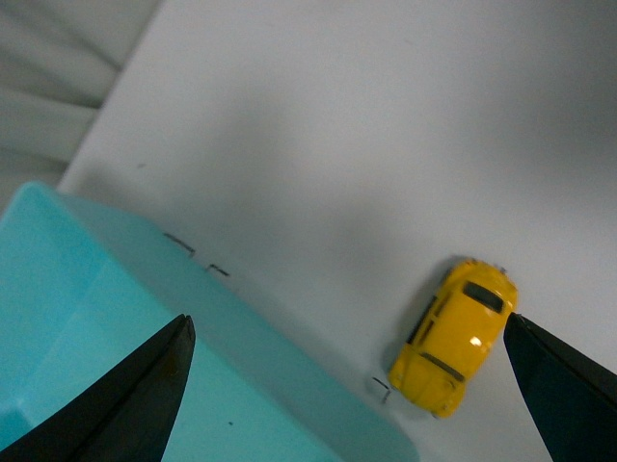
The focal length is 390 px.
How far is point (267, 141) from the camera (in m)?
0.325
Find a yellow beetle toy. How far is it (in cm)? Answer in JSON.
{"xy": [456, 336], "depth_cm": 22.4}
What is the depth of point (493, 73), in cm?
27.7
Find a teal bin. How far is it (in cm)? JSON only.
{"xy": [87, 318], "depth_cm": 35.9}
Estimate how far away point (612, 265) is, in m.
0.241
